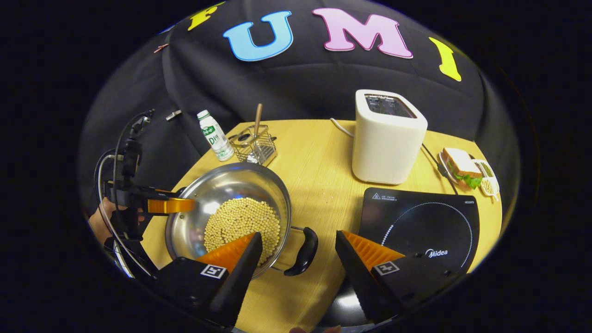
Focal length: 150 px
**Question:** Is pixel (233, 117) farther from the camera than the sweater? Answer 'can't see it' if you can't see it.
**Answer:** can't see it

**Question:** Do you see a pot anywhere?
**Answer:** Yes.

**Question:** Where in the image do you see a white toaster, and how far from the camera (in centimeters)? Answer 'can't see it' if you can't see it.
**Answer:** (386, 136), 20 centimeters

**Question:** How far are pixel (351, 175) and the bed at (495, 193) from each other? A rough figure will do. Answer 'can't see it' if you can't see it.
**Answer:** can't see it

